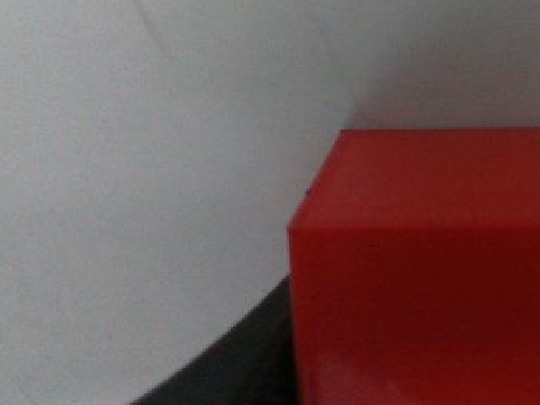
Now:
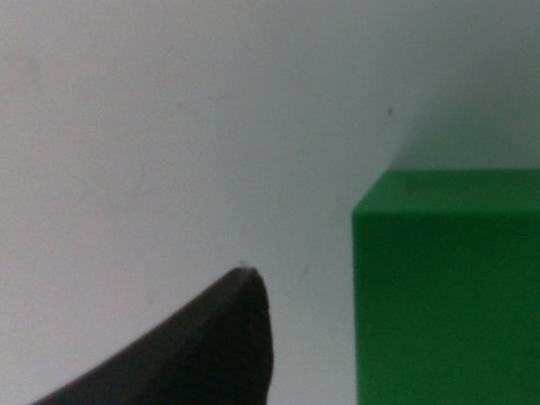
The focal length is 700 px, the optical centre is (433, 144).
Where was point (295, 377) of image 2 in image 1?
out of view
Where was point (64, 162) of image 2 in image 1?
out of view
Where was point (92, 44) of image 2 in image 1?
out of view
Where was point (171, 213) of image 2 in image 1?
out of view
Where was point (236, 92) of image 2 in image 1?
out of view
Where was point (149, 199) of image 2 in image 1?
out of view
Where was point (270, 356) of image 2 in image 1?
on the gripper
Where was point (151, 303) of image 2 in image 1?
out of view
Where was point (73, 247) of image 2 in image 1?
out of view
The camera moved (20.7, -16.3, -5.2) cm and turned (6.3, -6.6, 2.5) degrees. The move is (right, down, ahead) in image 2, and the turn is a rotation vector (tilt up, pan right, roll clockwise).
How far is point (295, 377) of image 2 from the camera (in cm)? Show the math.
Match in image 1: out of view, so can't triangulate
Depth by eye ≈ 16.8 cm
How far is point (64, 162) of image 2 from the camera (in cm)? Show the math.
Match in image 1: out of view, so can't triangulate
Depth by eye ≈ 16.7 cm
